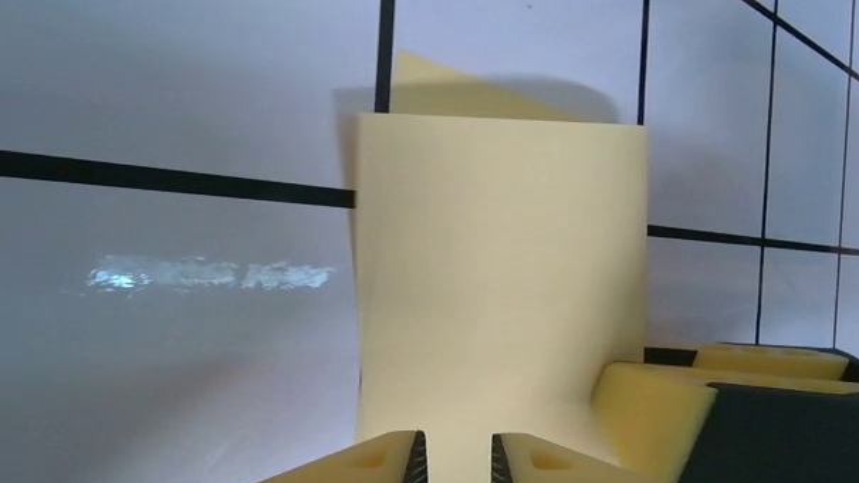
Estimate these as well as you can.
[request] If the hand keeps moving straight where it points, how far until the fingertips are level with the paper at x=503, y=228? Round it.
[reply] I'd say 7 centimetres.
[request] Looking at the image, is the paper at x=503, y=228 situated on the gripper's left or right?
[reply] Going by the photo, right.
